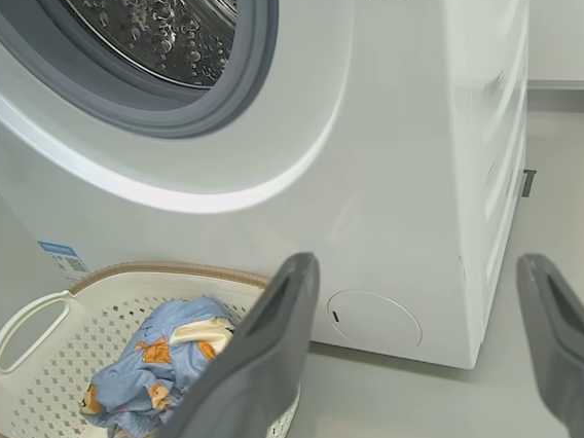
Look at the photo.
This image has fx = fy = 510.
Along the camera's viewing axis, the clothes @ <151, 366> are 52.5 centimetres out.
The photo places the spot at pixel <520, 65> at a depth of 60.6 centimetres.
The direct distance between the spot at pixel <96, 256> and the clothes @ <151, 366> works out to 21.1 centimetres.
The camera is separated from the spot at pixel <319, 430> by 54.3 centimetres.
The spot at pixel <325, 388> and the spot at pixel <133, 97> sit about 36.3 centimetres from each other.
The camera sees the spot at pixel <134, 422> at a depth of 51.7 centimetres.
